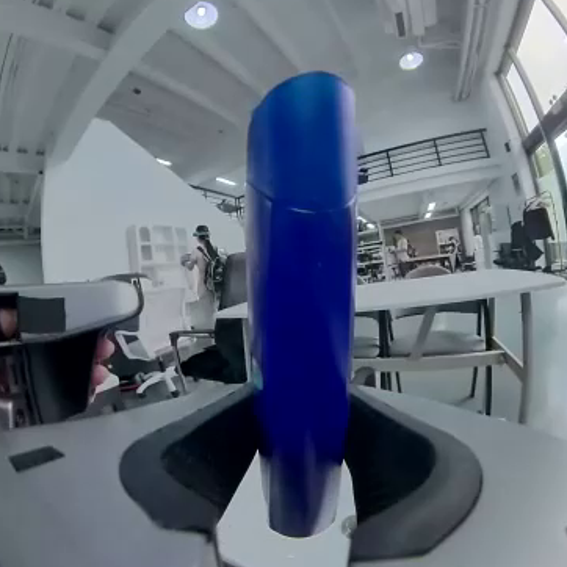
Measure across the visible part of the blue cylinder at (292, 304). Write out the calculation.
Actual size ~ 3.2 cm
Endpoints: (249, 304), (353, 304)
Size in the image = 353 - 249 = 104 px
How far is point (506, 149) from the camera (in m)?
3.58
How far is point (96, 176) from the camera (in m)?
2.57
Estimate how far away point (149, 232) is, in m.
3.25
